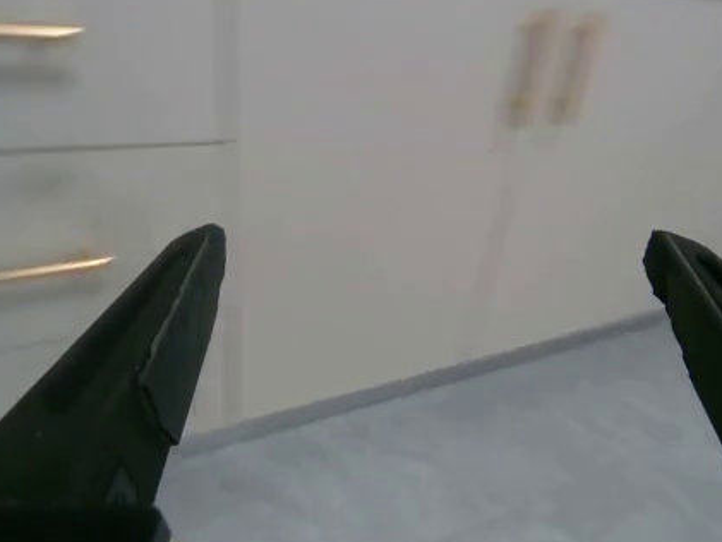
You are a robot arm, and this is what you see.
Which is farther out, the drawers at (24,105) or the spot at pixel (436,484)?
The spot at pixel (436,484)

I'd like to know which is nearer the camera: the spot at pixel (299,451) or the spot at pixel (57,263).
The spot at pixel (57,263)

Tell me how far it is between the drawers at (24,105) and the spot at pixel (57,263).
161 millimetres

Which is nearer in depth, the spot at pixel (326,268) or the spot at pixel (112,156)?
The spot at pixel (112,156)

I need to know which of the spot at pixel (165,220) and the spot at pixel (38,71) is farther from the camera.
The spot at pixel (165,220)

